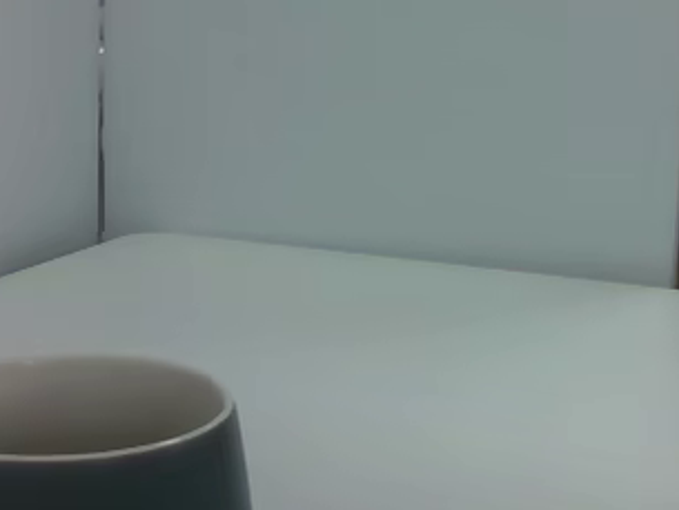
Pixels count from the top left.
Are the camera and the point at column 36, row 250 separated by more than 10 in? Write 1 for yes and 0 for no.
1
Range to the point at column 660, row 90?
approximately 0.792 m
